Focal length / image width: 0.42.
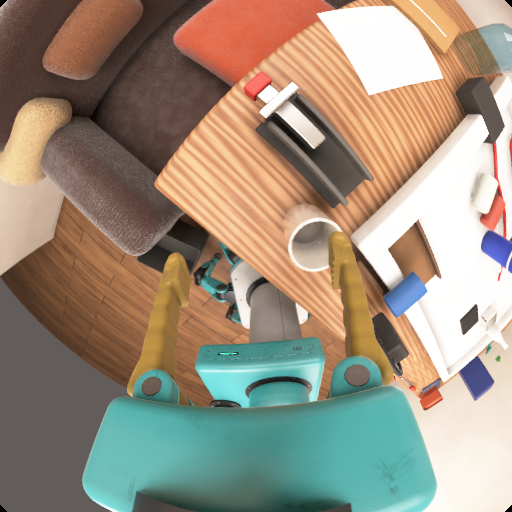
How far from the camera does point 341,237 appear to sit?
0.502ft

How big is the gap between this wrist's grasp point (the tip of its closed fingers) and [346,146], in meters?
0.21

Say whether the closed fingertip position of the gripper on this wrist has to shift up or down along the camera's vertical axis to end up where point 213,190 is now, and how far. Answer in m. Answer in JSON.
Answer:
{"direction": "up", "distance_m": 0.111}

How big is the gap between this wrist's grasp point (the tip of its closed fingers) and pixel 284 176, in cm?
20.6

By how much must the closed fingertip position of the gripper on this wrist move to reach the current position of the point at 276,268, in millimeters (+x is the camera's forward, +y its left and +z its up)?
(230, -38, -21)

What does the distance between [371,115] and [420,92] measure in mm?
140

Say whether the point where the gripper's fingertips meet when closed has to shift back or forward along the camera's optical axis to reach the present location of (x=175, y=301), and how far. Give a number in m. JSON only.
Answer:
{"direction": "back", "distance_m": 0.040}

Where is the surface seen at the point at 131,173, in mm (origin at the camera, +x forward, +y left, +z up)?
(524, 364, 241)

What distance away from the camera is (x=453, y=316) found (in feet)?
1.55

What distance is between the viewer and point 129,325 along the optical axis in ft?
5.05

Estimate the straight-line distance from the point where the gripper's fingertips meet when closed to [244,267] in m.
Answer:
0.61

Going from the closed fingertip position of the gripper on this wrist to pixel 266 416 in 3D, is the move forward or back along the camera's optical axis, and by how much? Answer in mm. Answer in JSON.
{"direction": "back", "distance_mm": 131}

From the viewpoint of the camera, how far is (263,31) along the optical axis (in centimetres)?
35.9

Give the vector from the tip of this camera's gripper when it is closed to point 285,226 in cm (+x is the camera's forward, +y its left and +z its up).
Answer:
(15.4, -4.5, 4.8)

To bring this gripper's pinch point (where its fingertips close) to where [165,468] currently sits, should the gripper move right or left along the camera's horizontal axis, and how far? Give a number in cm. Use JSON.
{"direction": "left", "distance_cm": 2.3}

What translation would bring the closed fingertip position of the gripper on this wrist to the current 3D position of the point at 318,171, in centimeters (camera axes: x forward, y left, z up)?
(8.9, -8.3, 11.6)

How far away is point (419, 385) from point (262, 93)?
1283mm

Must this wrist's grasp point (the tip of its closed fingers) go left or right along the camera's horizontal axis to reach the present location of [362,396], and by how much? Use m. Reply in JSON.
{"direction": "right", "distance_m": 0.029}

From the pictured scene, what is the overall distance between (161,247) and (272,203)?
1034mm

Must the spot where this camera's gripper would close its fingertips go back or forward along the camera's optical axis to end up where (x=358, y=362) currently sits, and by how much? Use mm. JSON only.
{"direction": "back", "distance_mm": 112}
